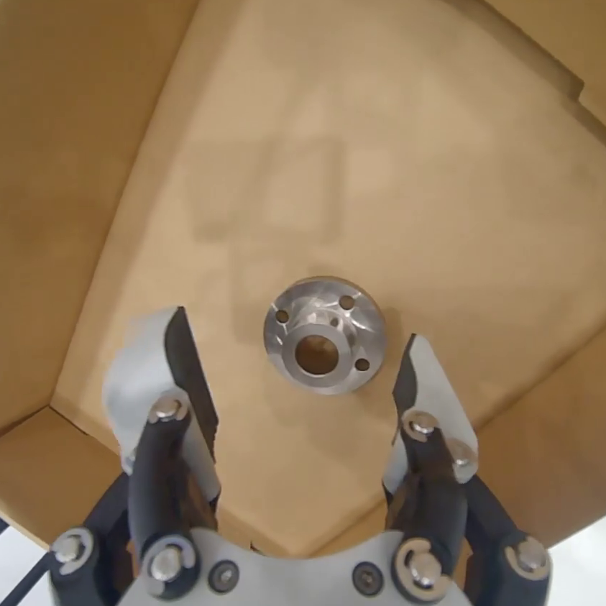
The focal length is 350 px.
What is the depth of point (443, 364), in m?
0.149
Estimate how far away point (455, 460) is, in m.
0.085
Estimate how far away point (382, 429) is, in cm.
16.9
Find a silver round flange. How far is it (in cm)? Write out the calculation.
Position in the image: (325, 346)
Edges: (264, 335), (385, 335)
Apparent size = 385 − 264 = 121 px
Real size ≈ 5.1 cm
Depth = focal length × real size / apparent size = 350 × 5.1 / 121 = 14.8 cm
